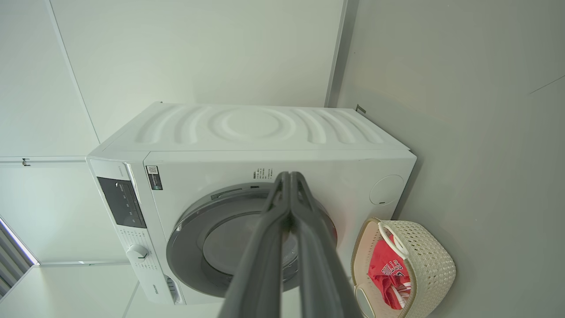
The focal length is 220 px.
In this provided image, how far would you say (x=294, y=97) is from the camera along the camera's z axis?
1.01m

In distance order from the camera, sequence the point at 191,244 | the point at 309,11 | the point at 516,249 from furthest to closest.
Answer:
the point at 309,11 → the point at 191,244 → the point at 516,249

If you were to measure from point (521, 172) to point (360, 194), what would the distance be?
0.29 m

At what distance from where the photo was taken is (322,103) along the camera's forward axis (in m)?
1.03

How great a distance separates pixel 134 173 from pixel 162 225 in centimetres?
14.9

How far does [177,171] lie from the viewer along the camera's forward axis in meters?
0.47

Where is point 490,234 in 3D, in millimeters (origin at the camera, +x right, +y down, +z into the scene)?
(406, 109, 400)

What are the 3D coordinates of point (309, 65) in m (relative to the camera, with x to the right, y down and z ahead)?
(0.127, -0.499, 0.954)

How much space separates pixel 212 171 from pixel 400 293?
51.3 centimetres

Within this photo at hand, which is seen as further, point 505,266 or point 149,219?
point 149,219

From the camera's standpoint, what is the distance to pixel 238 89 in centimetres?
97.2

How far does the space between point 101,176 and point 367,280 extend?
72.4 centimetres

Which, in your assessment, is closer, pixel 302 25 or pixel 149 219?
pixel 149 219

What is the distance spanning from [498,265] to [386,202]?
0.809 ft

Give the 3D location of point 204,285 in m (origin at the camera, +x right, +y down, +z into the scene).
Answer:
(-0.216, 0.308, 0.612)

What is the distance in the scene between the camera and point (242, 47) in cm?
88.6

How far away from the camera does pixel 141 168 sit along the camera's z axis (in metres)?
0.46

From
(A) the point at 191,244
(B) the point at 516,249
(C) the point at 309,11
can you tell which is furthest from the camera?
(C) the point at 309,11

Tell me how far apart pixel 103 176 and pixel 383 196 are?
0.67 m

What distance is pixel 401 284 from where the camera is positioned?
1.588ft

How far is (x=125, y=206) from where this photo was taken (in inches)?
20.38

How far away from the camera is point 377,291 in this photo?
1.879 feet
